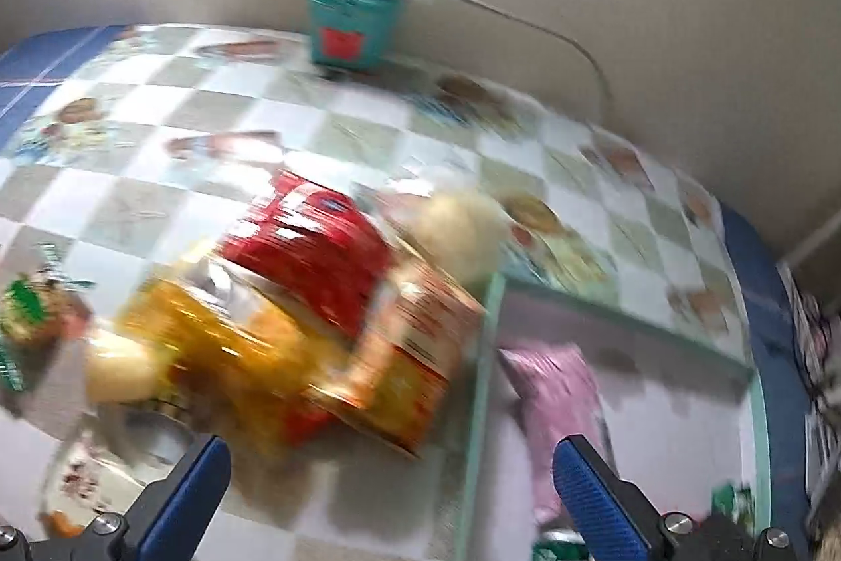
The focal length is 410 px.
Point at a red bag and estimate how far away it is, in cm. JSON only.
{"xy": [303, 238], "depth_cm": 20.4}
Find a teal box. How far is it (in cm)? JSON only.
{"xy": [351, 22], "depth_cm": 29.9}
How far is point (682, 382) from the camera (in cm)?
26.9
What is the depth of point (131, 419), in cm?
18.3
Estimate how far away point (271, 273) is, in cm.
20.1
